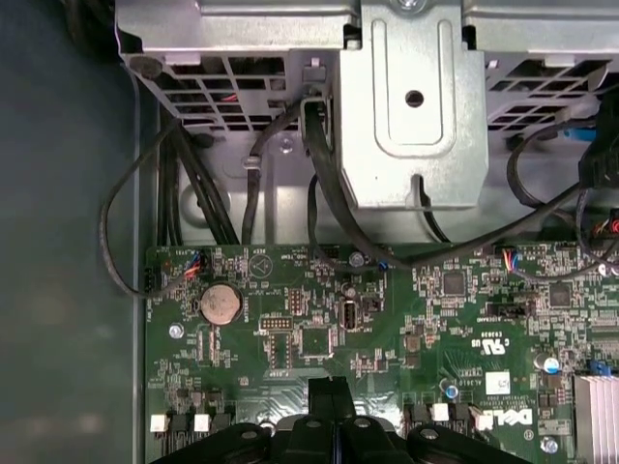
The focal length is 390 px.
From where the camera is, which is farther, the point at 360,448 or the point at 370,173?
the point at 370,173

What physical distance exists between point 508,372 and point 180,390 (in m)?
0.173

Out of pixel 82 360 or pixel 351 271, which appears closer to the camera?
pixel 82 360

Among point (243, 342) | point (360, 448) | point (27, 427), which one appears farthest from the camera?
point (243, 342)

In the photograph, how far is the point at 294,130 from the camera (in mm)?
211

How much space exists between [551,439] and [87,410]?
0.225 metres

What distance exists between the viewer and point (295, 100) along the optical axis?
168 mm

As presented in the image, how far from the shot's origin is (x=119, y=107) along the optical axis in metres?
0.178

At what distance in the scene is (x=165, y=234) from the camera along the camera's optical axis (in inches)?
8.42

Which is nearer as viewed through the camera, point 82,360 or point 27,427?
point 27,427

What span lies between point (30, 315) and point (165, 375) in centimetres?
9.3

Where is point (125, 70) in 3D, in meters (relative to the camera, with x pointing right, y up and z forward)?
(-0.088, 0.080, 0.184)

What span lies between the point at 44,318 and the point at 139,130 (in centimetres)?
10.8

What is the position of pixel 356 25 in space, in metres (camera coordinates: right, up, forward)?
(0.016, 0.071, 0.128)

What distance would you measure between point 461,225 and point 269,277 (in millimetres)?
113

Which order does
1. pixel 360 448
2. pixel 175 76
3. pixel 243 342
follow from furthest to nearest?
pixel 243 342 > pixel 175 76 > pixel 360 448

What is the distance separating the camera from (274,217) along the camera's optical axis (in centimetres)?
21.8

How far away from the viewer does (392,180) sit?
12.3cm

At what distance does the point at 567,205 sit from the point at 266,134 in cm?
16.7

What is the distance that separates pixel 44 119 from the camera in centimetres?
12.8

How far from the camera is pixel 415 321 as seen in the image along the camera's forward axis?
0.202 metres

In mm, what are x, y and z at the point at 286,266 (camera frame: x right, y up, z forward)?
(-11, -16, 202)

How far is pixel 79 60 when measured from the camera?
14.7 centimetres
